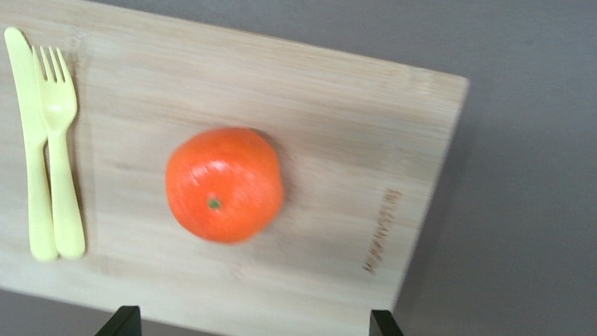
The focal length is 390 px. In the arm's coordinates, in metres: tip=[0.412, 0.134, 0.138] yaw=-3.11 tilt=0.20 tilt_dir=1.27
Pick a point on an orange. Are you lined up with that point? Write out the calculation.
Orange: pixel (224, 185)
Going straight down, the gripper lands at: (278, 217)
Error right in the image ≈ -0.026 m
Error up in the image ≈ 0.042 m
Image right, in the arm's axes = (cos(yaw), sin(yaw)) = (cos(-3.11), sin(-3.11)) = (-1.000, -0.032)
Image up, in the arm's axes = (-sin(yaw), cos(yaw)) = (0.032, -1.000)
Move = error right × image right + error up × image up = -0.026 × (-1.000, -0.032) + 0.042 × (0.032, -1.000) = (0.027, -0.041) m
Goal = tip + move = (0.412, 0.134) + (0.027, -0.041) = (0.439, 0.093) m
Length of the move = √(0.027² + (-0.041)²) = 0.049 m
Lined up (within 0.02 m)? 0.049 ≥ 0.02, so no
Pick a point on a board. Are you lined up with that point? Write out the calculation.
Board: pixel (357, 139)
Going straight down, the gripper lands at: (278, 217)
Error right in the image ≈ 0.057 m
Error up in the image ≈ 0.059 m
Image right, in the arm's axes = (cos(yaw), sin(yaw)) = (cos(-3.11), sin(-3.11)) = (-1.000, -0.032)
Image up, in the arm's axes = (-sin(yaw), cos(yaw)) = (0.032, -1.000)
Move = error right × image right + error up × image up = 0.057 × (-1.000, -0.032) + 0.059 × (0.032, -1.000) = (-0.055, -0.061) m
Goal = tip + move = (0.412, 0.134) + (-0.055, -0.061) = (0.357, 0.073) m
Length of the move = √((-0.055)² + (-0.061)²) = 0.082 m
Lined up (within 0.02 m)? 0.082 ≥ 0.02, so no
